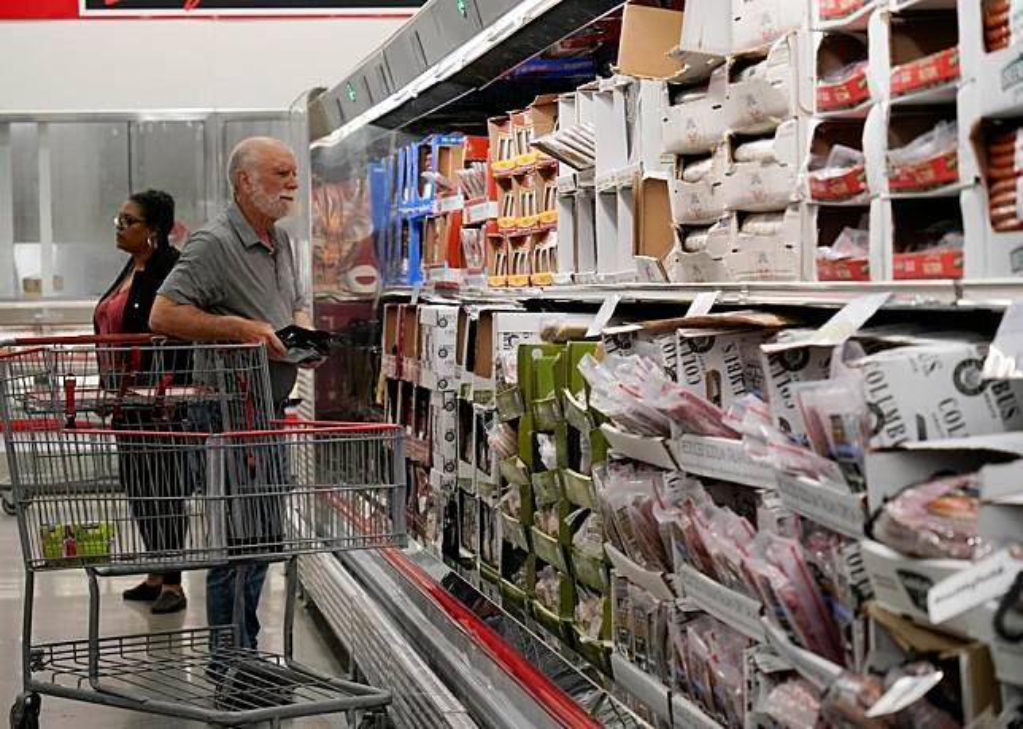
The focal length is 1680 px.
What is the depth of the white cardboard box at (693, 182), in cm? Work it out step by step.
Opposite edges: (697, 157), (697, 226)
True size: about 13.0 cm
Size in the image = 226 - 157 = 69 px
Distance = focal length * true size / size in the image = 1680 * 13.0 / 69 = 316.5 cm
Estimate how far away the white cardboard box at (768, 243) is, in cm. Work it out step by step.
Opposite edges: (723, 257), (802, 257)
True size: about 12.9 cm
Size in the image = 802 - 723 = 79 px
Distance = focal length * true size / size in the image = 1680 * 12.9 / 79 = 274.3 cm
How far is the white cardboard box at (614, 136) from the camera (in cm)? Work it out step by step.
Opposite edges: (611, 85), (616, 186)
True size: about 23.1 cm
Size in the image = sqrt((616 - 611)^2 + (186 - 85)^2) = 101 px
Distance = focal length * true size / size in the image = 1680 * 23.1 / 101 = 384.2 cm
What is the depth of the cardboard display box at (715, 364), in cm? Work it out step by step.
Opposite edges: (675, 368), (763, 368)
True size: about 14.5 cm
Size in the image = 763 - 675 = 88 px
Distance = focal length * true size / size in the image = 1680 * 14.5 / 88 = 276.8 cm
